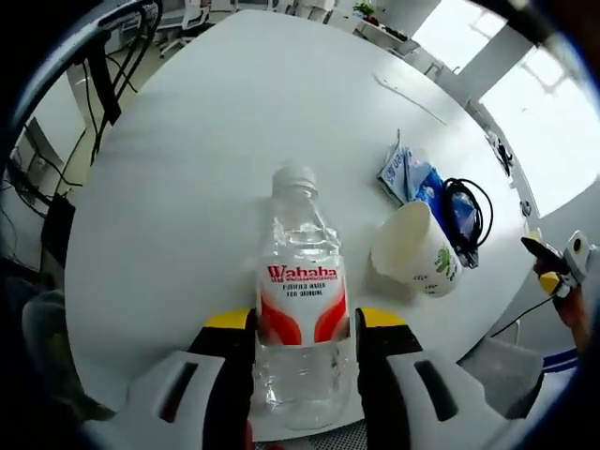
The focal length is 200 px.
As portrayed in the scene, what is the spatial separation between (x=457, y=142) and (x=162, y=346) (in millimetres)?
731

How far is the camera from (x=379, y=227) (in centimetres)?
19.6

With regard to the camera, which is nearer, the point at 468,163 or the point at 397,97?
the point at 397,97

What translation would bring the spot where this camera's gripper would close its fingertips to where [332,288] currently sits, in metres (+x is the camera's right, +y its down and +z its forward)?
(0.015, -0.019, -0.031)

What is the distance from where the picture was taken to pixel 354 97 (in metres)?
0.286

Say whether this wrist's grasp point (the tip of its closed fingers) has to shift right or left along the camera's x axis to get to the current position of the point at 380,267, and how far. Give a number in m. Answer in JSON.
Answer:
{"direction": "right", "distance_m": 0.065}

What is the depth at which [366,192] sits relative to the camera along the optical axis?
0.208 m

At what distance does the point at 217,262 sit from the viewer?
138 mm

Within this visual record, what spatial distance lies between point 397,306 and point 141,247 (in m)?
0.242

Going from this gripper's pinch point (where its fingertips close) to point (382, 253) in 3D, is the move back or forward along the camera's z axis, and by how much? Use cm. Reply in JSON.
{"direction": "forward", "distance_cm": 3.8}

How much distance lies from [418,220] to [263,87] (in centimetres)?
25.2

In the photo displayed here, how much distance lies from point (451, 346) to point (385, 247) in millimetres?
203

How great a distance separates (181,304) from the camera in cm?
11.7

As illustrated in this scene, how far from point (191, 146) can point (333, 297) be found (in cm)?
18.3

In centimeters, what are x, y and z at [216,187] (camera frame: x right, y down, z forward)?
(-7.8, -3.0, 15.7)

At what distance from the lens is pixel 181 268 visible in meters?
0.126

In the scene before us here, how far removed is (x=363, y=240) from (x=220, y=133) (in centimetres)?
18.1

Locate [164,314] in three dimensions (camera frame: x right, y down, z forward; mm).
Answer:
(-107, 69, 109)

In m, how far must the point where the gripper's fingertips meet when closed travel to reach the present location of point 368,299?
0.076

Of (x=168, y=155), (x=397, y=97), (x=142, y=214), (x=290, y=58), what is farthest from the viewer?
(x=397, y=97)

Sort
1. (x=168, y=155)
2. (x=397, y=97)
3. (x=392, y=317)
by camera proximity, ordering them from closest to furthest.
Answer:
(x=392, y=317)
(x=168, y=155)
(x=397, y=97)

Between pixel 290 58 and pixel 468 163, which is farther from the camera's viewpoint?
pixel 468 163

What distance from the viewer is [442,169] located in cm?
30.8

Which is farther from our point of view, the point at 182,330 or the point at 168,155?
the point at 168,155

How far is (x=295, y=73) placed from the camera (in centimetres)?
26.1

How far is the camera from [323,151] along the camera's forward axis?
0.210 meters

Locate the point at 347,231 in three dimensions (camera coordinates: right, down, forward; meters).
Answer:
(0.039, 0.007, 0.183)
